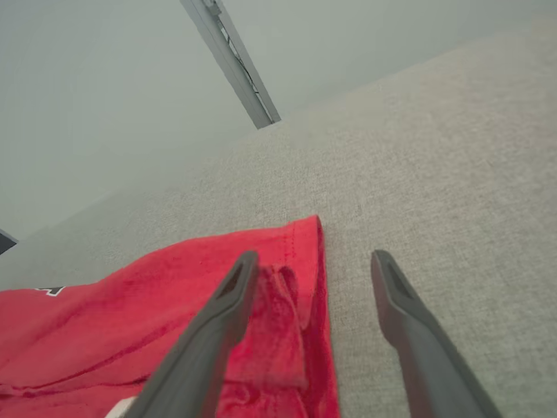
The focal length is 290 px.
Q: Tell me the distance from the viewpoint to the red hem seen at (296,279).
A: Roughly 13.0 cm from the viewpoint.
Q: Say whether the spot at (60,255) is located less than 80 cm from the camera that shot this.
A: Yes.
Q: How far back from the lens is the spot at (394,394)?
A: That's 9.1 cm.
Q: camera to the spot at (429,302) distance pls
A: I'd estimate 10.6 cm.
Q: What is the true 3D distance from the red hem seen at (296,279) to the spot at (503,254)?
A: I'd say 8.8 cm.
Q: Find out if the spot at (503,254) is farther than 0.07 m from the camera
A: Yes.
